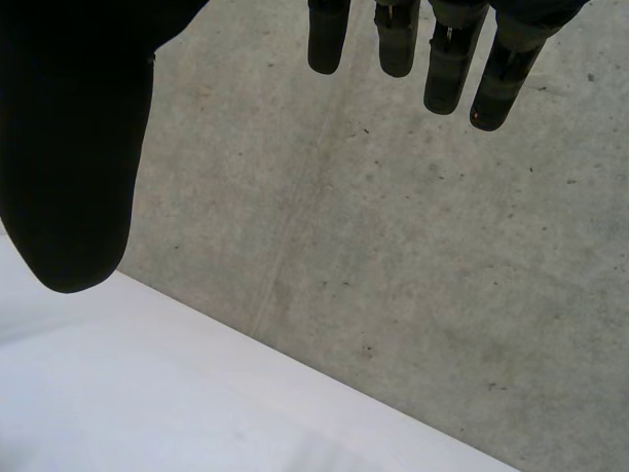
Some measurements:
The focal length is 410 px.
(1) Give me the depth of pixel (x=322, y=137).
Solution: Approx. 70.8 centimeters.
(2) Measured from the camera, is pixel (x=415, y=285) farther than pixel (x=207, y=207)?
Solution: No.
(3) Can you tell how far pixel (x=152, y=214) is from the camera?
Solution: Approx. 82.2 centimeters.
(4) which one is more distant pixel (x=75, y=338) or pixel (x=423, y=137)
Solution: Pixel (x=423, y=137).
(5) Checking: how far is pixel (x=228, y=189) from my camera right now?
Solution: Approx. 76.8 centimeters.
(6) How far from pixel (x=322, y=137) is pixel (x=152, y=214)?
Solution: Approx. 38.4 centimeters.
(7) Distance, pixel (x=228, y=189) to pixel (x=415, y=285)?
Solution: Approx. 38.3 centimeters.
(8) What is the distance between pixel (x=423, y=137) and pixel (x=75, y=338), measured point to point?
Solution: Approx. 60.6 centimeters.
